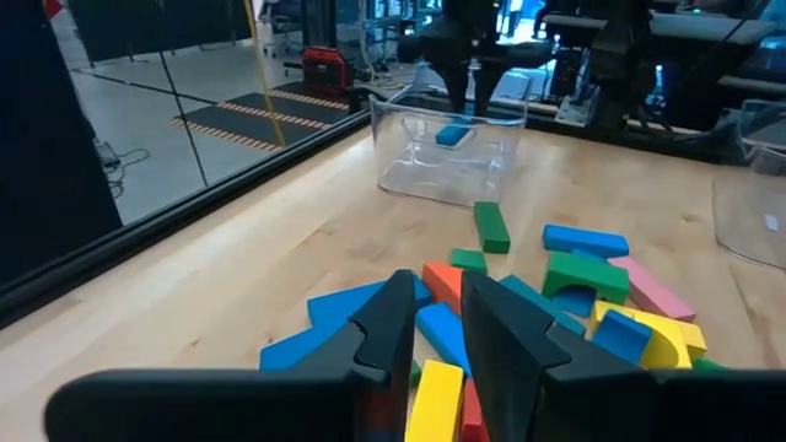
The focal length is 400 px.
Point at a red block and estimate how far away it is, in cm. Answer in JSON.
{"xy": [473, 425], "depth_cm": 21.0}
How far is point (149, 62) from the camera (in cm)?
446.7
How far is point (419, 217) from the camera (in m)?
0.426
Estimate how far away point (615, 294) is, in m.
0.301
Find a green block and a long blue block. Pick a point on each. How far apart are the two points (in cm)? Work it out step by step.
Green block: pixel (571, 270), depth ≈ 31.4 cm
Long blue block: pixel (566, 238), depth ≈ 37.8 cm
Gap across the image ≈ 3.3 cm
Depth gap = 37.8 − 31.4 = 6.4 cm
Straight-line distance = √(gap across the image² + depth gap²) = √(3.3² + 6.4²) = 7.2 cm
